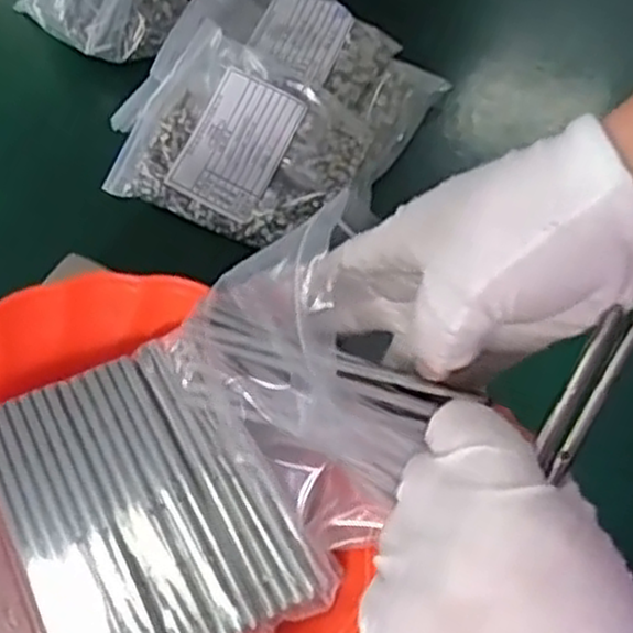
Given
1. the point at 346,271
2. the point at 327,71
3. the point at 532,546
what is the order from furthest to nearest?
the point at 327,71, the point at 346,271, the point at 532,546

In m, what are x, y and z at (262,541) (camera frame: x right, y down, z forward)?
(-0.023, 0.092, 0.342)

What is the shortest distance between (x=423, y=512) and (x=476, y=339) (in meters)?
0.059

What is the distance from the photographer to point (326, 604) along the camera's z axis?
0.335m

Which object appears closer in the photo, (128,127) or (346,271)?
(346,271)

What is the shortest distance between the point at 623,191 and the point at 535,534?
101mm

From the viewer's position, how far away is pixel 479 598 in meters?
0.238

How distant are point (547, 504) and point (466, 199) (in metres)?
0.099

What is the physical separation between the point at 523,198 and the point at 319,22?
0.431 m

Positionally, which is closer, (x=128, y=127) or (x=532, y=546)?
(x=532, y=546)

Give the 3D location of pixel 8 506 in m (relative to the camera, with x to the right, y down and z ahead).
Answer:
(-0.130, 0.081, 0.339)

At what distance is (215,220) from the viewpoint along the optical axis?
60.8 centimetres

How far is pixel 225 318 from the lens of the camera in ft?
1.206

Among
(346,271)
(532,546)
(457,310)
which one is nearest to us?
(532,546)

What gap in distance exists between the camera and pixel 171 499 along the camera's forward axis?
13.89 inches

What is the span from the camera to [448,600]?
0.787ft

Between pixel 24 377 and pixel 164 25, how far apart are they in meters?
0.416

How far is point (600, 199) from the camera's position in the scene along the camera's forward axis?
0.255 m

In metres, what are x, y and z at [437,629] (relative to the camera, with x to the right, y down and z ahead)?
(0.033, 0.087, 0.240)

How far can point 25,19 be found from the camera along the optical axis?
72.4 centimetres

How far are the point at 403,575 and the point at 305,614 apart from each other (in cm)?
9.8

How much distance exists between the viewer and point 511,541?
0.795ft
